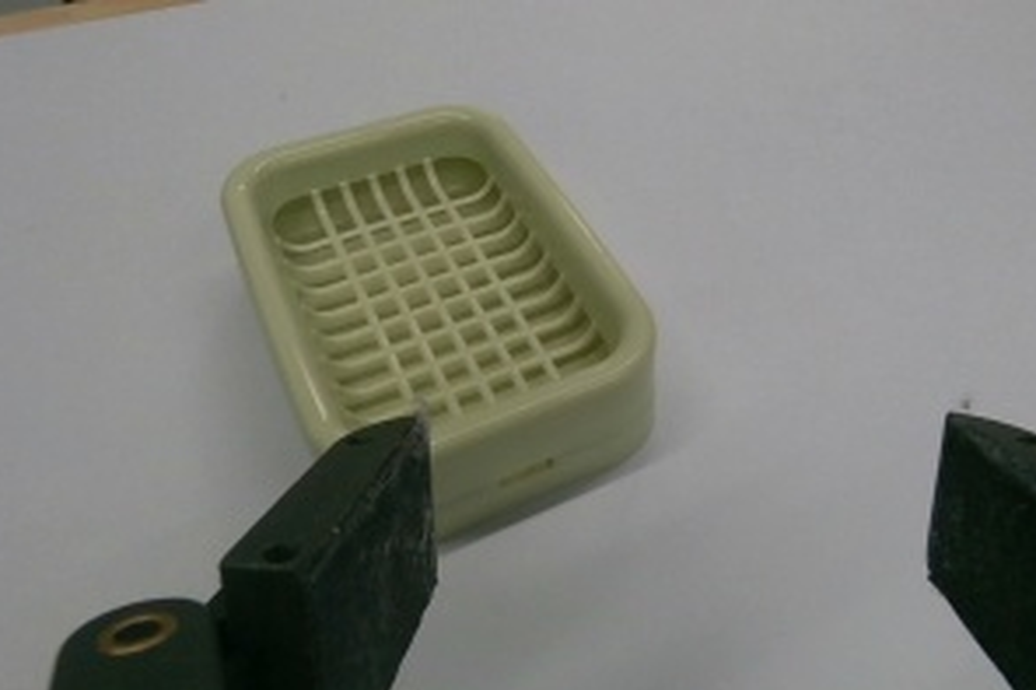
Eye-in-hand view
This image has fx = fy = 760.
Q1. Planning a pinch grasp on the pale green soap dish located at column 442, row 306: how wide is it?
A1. 8.4 centimeters.

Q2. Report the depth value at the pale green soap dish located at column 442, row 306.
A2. 20.3 centimeters.

